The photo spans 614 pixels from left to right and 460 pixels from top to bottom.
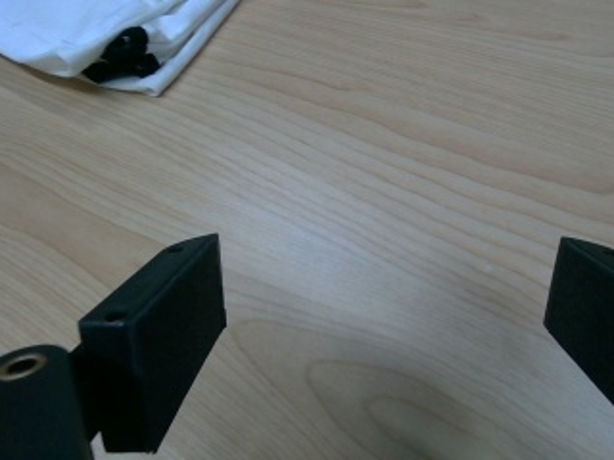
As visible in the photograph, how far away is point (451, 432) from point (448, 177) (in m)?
0.099

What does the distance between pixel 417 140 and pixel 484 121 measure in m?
0.035

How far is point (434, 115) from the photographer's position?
194 millimetres

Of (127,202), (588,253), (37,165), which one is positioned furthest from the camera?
(37,165)

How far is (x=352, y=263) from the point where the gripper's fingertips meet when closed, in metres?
0.043

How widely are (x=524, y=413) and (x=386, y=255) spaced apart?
6.7 cm

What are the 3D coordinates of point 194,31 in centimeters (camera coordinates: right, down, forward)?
(-6.4, -11.5, 24.7)

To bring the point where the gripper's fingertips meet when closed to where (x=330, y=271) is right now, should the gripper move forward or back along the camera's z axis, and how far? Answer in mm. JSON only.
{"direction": "forward", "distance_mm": 42}

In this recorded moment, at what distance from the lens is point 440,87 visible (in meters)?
0.206

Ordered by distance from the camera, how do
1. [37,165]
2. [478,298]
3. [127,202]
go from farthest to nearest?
[37,165] > [127,202] > [478,298]

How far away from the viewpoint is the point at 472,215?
0.521ft

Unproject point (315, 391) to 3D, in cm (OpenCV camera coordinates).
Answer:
(0.3, 5.0, 12.9)

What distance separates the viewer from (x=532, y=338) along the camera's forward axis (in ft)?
0.423

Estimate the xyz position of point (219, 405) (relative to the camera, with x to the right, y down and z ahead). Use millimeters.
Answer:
(-26, 54, 131)

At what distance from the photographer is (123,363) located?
0.219 ft

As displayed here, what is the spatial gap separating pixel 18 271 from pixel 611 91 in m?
0.274

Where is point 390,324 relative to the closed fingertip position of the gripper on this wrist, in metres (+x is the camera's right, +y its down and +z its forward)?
(0.009, 0.023, 0.027)

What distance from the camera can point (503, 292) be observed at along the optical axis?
0.139 metres

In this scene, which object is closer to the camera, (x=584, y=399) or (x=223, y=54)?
(x=584, y=399)

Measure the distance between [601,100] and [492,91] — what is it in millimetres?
51

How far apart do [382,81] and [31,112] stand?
18.3cm

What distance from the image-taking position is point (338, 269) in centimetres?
15.3

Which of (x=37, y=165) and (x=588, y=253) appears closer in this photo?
(x=588, y=253)

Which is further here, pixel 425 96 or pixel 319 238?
pixel 425 96

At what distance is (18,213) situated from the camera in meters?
0.188

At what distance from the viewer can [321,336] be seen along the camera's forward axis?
139mm

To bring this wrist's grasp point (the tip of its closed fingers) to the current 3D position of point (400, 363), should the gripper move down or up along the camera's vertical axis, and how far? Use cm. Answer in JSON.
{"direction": "down", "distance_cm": 3.4}
